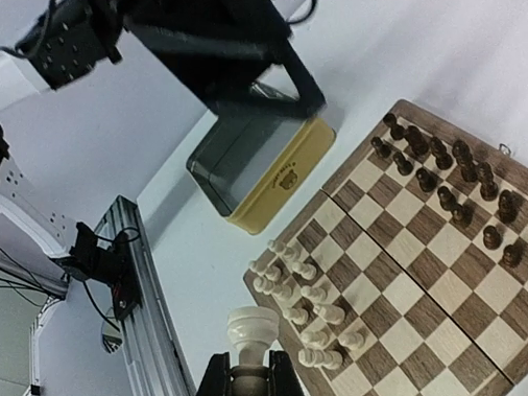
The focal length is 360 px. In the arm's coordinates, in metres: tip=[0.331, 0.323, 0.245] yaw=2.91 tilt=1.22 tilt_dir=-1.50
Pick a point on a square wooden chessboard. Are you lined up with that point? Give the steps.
Square wooden chessboard: at (456, 325)
Spot straight below the gripper: (251, 368)
Offset right in the image ≈ 0.027 m
Offset up in the image ≈ 0.038 m
Image right, in the arm's axes = (cos(yaw), sin(yaw)) = (cos(2.91), sin(2.91)) = (-0.973, 0.230)
Image up, in the arm's axes = (-sin(yaw), cos(yaw)) = (-0.230, -0.973)
Move = offset right × image right + offset up × image up = 0.027 × (-0.973, 0.230) + 0.038 × (-0.230, -0.973) = (-0.035, -0.031) m
Goal = tip + move = (0.331, 0.323) + (-0.035, -0.031) = (0.296, 0.292) m
Length of the move = √((-0.035)² + (-0.031)²) = 0.047 m
Lined up (within 0.02 m)? 0.047 ≥ 0.02, so no
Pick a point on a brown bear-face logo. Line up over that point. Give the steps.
Brown bear-face logo: at (289, 180)
Spot straight below the gripper: (251, 368)
Offset right in the image ≈ -0.123 m, after correcting for the viewing angle (in raw pixels, the point is right of the landing spot)
Offset up in the image ≈ 0.264 m
Image right, in the arm's axes = (cos(yaw), sin(yaw)) = (cos(2.91), sin(2.91)) = (-0.973, 0.230)
Image up, in the arm's axes = (-sin(yaw), cos(yaw)) = (-0.230, -0.973)
Move = offset right × image right + offset up × image up = -0.123 × (-0.973, 0.230) + 0.264 × (-0.230, -0.973) = (0.059, -0.285) m
Goal = tip + move = (0.331, 0.323) + (0.059, -0.285) = (0.390, 0.038) m
Length of the move = √(0.059² + (-0.285)²) = 0.291 m
Lined up before moving (within 0.02 m)? 0.291 ≥ 0.02, so no
